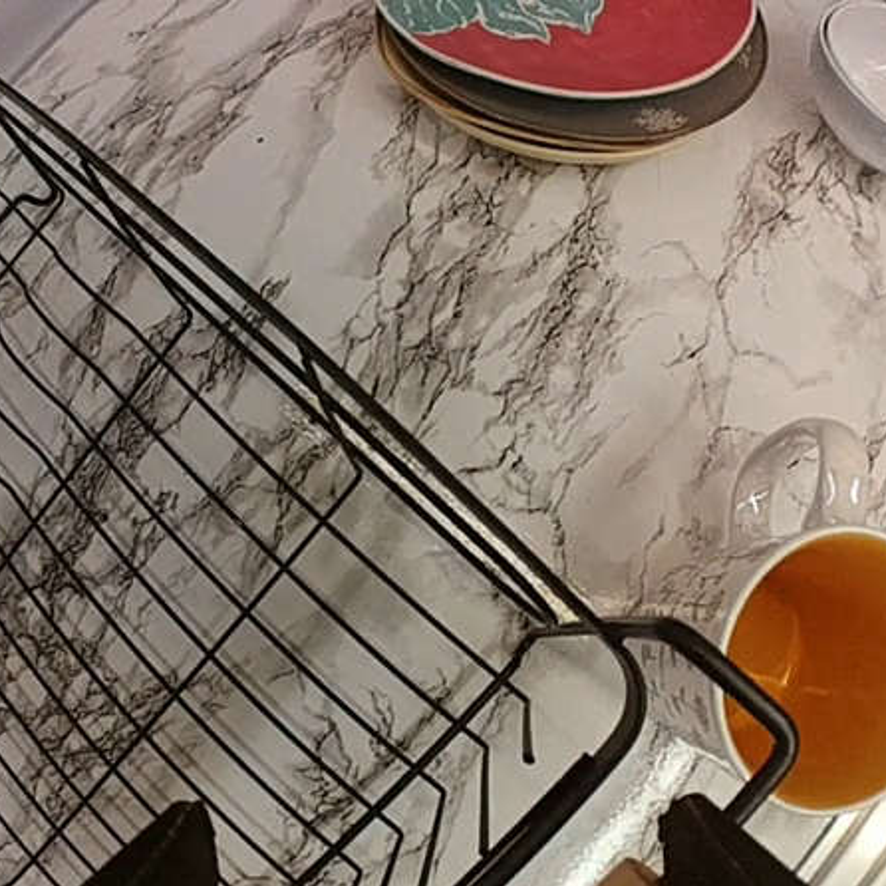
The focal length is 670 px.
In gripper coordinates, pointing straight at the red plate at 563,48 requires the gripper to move up.
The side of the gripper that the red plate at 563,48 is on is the right.
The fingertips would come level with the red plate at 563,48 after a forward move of 0.289 m.
